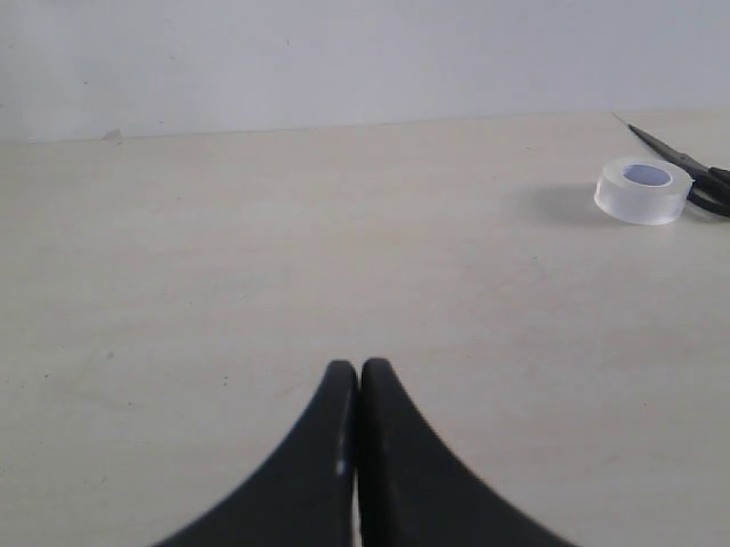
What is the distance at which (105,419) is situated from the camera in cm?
32.5

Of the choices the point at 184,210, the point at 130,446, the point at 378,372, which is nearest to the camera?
the point at 378,372

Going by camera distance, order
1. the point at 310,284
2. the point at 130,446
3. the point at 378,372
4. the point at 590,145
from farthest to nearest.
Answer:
the point at 590,145 → the point at 310,284 → the point at 130,446 → the point at 378,372

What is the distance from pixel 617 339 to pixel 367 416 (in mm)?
317

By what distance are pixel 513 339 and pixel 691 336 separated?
112 mm

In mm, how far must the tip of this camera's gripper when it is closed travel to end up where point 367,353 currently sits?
242

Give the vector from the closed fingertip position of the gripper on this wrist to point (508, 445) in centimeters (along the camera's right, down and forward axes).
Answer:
(7.8, 7.3, 18.1)

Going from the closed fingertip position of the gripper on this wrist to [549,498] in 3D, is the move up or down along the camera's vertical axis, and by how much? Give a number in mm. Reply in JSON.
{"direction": "down", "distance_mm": 90}

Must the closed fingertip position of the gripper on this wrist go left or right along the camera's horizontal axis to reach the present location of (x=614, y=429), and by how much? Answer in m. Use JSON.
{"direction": "right", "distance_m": 0.137}

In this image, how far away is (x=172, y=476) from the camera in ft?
0.961

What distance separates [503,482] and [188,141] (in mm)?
508

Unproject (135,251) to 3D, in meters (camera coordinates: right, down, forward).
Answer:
(-0.187, 0.002, 0.465)

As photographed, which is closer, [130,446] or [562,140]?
[130,446]

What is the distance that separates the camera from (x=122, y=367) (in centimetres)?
35.8

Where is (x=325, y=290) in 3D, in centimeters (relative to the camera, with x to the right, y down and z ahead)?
(-2.8, 3.1, 41.4)

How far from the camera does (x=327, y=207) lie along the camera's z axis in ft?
1.678

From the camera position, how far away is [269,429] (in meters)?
0.315

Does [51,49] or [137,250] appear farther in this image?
[51,49]

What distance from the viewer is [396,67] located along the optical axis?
24.50 inches

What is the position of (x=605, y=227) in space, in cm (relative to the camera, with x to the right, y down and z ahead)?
(20.1, -1.8, 47.0)

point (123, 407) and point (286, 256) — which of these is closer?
point (123, 407)

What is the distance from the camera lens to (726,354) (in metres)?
0.349

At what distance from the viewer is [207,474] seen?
29.3cm

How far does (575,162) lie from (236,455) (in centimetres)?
43.4

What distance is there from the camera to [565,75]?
64.0cm

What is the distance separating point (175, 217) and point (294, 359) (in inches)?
8.65
